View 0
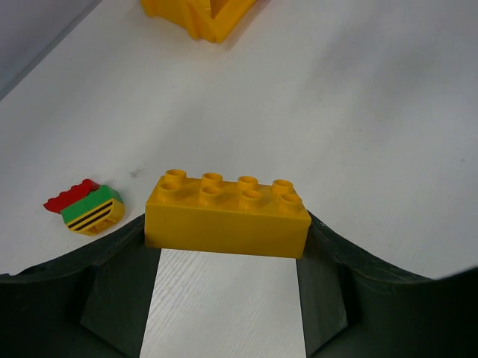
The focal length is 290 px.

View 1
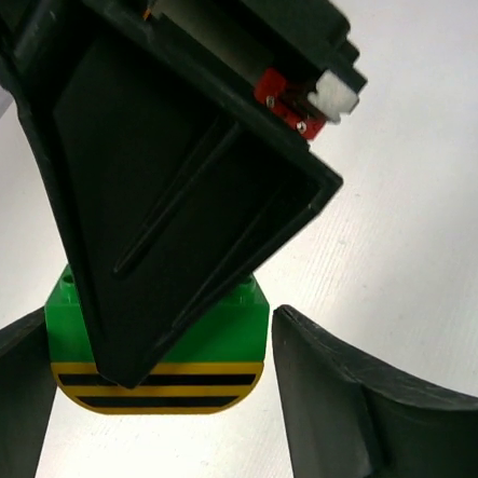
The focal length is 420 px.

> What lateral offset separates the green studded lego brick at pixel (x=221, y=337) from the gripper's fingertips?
right 0.017 metres
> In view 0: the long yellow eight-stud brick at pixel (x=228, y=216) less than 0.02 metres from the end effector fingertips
no
